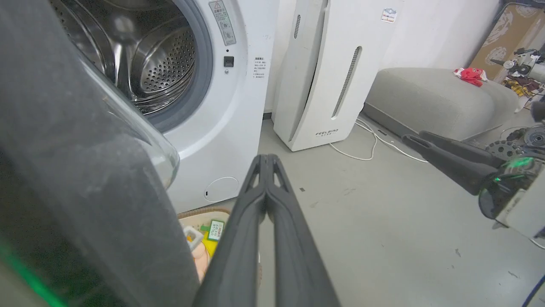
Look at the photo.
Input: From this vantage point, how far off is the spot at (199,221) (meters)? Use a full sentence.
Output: By my estimate, the spot at (199,221) is 0.535 m from the camera.
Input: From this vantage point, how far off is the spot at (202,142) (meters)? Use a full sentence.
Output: By my estimate, the spot at (202,142) is 0.537 m from the camera.
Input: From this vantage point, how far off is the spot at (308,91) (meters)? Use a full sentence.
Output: By my estimate, the spot at (308,91) is 0.853 m from the camera.
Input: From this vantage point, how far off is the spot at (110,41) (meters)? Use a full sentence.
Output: By my estimate, the spot at (110,41) is 0.621 m from the camera.
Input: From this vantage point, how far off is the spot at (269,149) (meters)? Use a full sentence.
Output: By my estimate, the spot at (269,149) is 1.027 m from the camera.
